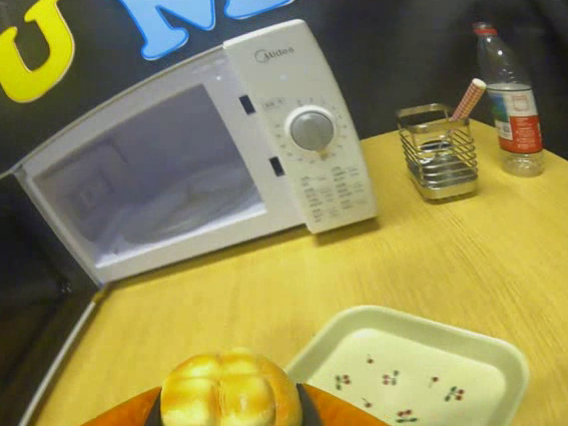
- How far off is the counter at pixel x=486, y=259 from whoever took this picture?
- ~24.1 centimeters
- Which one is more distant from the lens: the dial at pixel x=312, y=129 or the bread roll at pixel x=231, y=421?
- the dial
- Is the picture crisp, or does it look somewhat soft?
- It looks somewhat soft, with fine details such as small printed text blurred.
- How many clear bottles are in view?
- One bottle
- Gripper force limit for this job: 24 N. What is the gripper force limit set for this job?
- 24 N
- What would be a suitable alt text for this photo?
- A gripper holds a golden bun near a cherry-patterned tray, with a white microwave on a wooden table behind.
